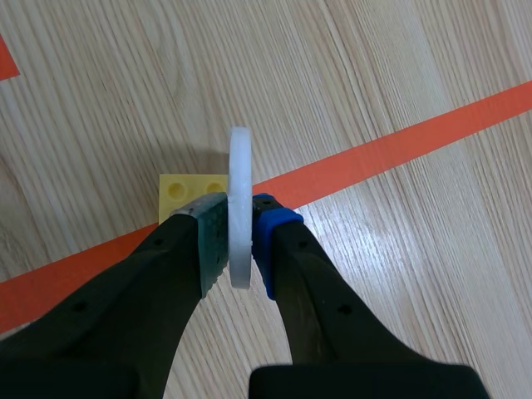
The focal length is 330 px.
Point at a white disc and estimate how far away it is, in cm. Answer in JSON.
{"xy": [240, 200], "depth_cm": 9.2}
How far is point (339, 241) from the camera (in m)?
0.193
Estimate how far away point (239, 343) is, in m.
0.170
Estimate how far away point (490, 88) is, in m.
0.242
